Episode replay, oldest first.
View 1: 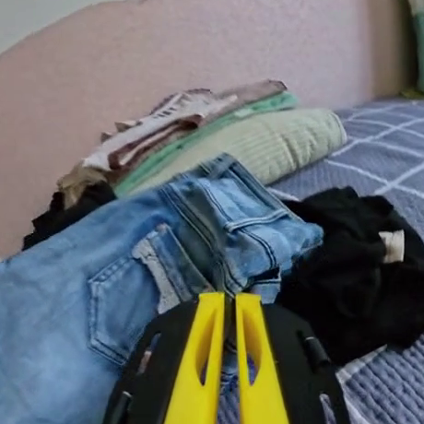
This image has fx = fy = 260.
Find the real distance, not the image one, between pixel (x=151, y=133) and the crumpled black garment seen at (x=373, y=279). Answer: The distance from pixel (x=151, y=133) to the crumpled black garment seen at (x=373, y=279) is 44.4 cm.
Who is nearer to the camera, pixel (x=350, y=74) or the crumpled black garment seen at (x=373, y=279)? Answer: Comparing pixel (x=350, y=74) and the crumpled black garment seen at (x=373, y=279), the smaller distance from the camera belongs to the crumpled black garment seen at (x=373, y=279).
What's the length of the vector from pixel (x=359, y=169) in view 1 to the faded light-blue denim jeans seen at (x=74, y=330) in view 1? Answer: The faded light-blue denim jeans seen at (x=74, y=330) in view 1 lies at a distance from pixel (x=359, y=169) in view 1 of about 55.3 cm.
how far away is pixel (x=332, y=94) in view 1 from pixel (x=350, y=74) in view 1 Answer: Going straight from pixel (x=350, y=74) in view 1 to pixel (x=332, y=94) in view 1 covers 14.4 cm.
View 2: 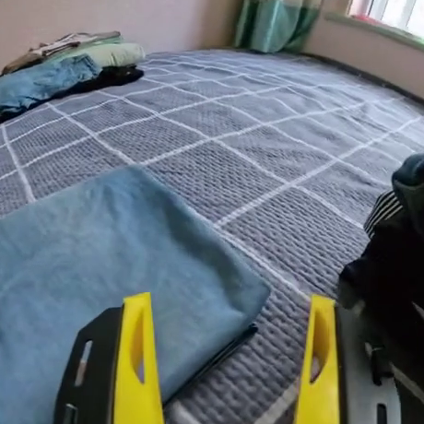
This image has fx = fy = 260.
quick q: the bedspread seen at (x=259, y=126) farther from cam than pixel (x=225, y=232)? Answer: Yep.
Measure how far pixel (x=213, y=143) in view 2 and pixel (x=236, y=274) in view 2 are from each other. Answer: A straight line from pixel (x=213, y=143) in view 2 to pixel (x=236, y=274) in view 2 would be 33.2 cm long.
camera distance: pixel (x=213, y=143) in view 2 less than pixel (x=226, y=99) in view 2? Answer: Yep.
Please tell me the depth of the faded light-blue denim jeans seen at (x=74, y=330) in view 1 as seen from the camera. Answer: The depth of the faded light-blue denim jeans seen at (x=74, y=330) in view 1 is 23.9 cm.
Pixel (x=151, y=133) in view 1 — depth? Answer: The camera sees pixel (x=151, y=133) in view 1 at a depth of 49.5 cm.
